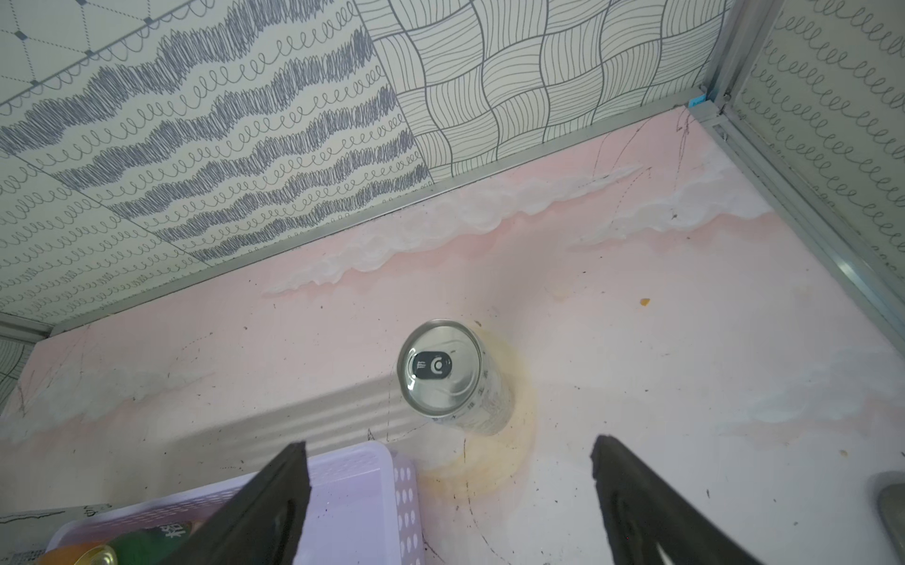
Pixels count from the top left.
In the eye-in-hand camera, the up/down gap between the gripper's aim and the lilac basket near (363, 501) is 8.9 in down.
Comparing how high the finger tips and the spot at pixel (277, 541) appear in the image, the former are higher.
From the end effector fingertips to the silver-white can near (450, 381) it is 3.5 in.
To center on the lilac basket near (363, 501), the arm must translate left.
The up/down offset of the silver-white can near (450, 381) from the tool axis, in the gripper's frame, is 1.8 in down.
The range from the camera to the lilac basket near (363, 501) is 11.8 in.
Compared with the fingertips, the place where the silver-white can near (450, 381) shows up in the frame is higher.
